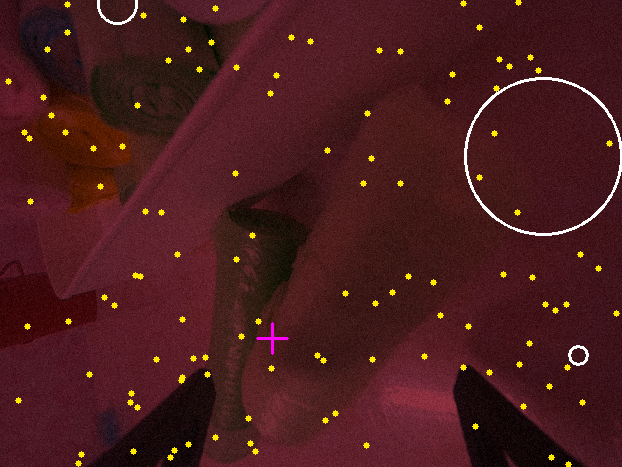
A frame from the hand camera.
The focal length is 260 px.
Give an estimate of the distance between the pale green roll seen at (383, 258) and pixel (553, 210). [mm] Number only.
62
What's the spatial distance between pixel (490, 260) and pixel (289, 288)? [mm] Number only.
77
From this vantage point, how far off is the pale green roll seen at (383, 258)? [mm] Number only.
73
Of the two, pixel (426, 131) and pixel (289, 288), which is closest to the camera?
pixel (426, 131)
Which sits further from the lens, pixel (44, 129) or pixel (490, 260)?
pixel (44, 129)
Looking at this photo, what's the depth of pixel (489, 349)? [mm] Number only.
97
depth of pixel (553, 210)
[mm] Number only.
82
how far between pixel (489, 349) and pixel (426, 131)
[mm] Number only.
86
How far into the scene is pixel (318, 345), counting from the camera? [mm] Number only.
93
